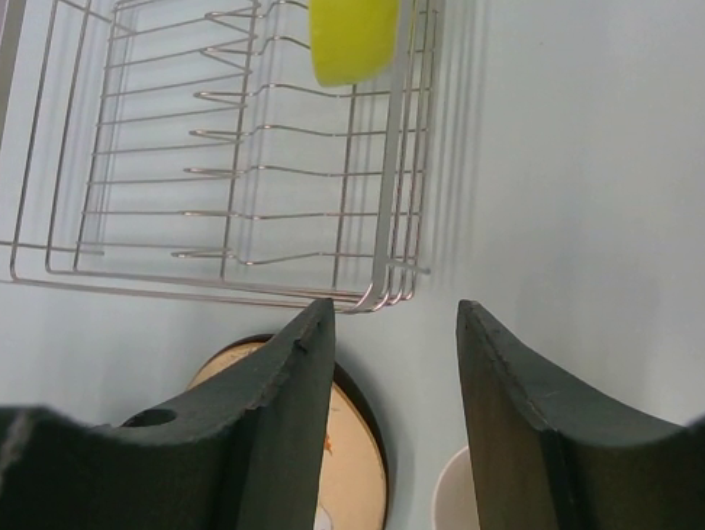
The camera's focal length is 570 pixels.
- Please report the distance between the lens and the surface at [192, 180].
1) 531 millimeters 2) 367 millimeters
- 1
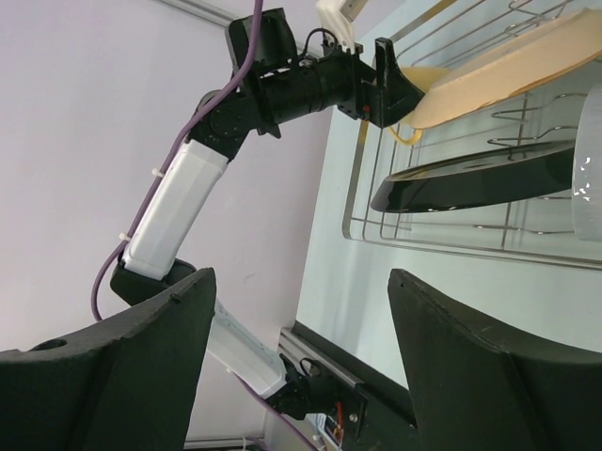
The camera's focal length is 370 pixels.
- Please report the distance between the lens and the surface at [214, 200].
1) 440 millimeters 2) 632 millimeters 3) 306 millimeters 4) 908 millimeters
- 4
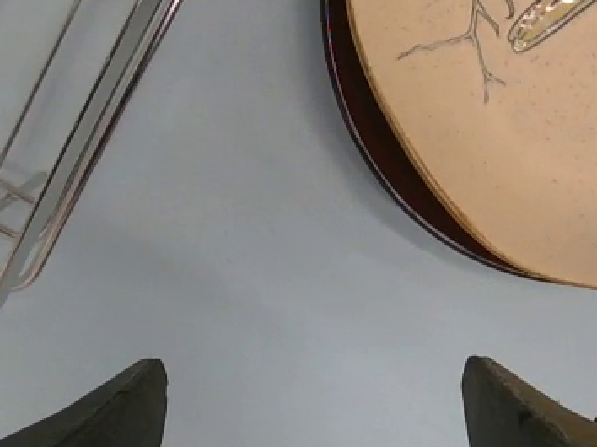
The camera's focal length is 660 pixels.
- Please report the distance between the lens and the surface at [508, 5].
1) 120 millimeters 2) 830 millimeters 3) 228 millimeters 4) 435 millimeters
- 3
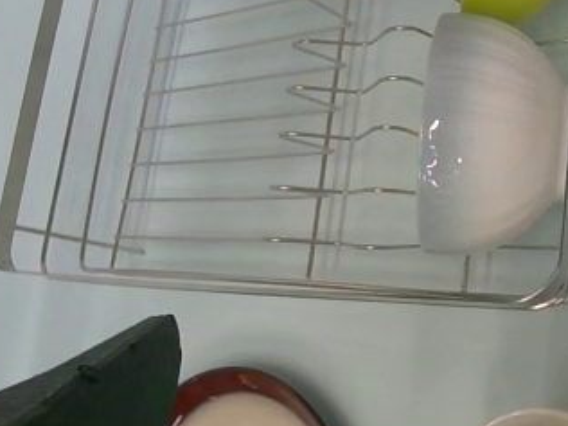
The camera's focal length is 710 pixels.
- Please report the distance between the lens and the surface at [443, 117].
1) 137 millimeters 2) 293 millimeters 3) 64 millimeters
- 2
